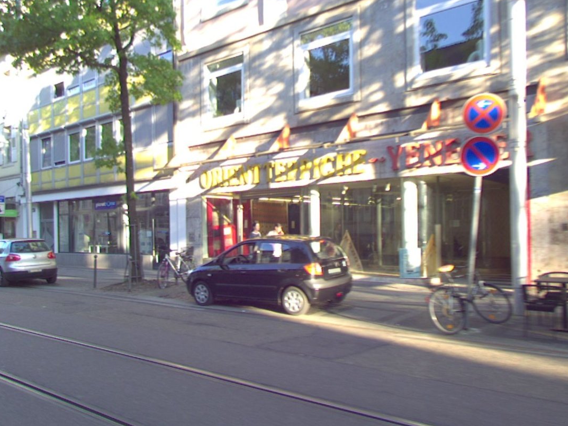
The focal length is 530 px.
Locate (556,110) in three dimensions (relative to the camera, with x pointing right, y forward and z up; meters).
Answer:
(5.79, 11.87, 2.11)

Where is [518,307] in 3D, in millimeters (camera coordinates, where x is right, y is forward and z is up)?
(4366, 10218, -1735)

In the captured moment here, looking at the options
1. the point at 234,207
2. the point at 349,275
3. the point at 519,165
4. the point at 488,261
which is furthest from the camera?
the point at 234,207

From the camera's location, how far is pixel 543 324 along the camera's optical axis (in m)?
8.63

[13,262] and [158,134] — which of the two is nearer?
[13,262]

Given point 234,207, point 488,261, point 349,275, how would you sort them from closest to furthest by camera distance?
point 349,275 → point 488,261 → point 234,207

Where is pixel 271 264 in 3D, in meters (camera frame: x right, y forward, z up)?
(-0.26, 10.34, -0.98)

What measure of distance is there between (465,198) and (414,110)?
19.9 ft

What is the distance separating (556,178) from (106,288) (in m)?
11.8

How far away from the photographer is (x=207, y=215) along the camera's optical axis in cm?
1892

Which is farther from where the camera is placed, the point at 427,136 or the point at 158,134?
the point at 158,134

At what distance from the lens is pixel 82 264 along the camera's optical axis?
23350mm

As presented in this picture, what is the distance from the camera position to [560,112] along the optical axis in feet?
38.8

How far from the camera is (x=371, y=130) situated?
47.7 ft

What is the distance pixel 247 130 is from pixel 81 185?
1008 centimetres

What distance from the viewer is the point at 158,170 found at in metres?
17.8

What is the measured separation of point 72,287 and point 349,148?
9.34 meters

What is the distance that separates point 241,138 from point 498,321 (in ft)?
35.6

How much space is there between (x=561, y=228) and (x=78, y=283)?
13995 mm

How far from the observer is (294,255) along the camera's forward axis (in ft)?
38.0

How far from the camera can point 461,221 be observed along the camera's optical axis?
1877 centimetres

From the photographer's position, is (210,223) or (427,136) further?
(210,223)

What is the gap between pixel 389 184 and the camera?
14499 mm
